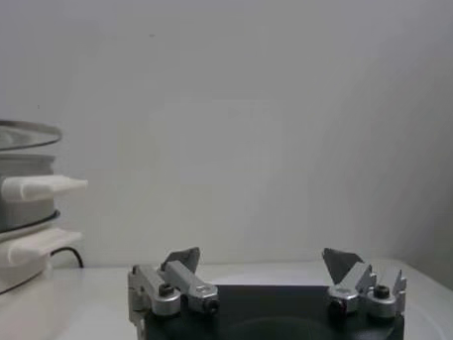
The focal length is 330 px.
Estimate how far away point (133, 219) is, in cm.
66.1
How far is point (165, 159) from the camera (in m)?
0.656
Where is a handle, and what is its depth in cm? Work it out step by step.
Position in the image: (36, 188)
Edges: (1, 190), (85, 186)
Apparent size = sqrt((85 - 1)^2 + (190 - 186)^2) = 84 px
Real size ≈ 8.6 cm
Depth = focal length * real size / apparent size = 330 * 8.6 / 84 = 33.8 cm
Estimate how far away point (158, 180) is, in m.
0.658
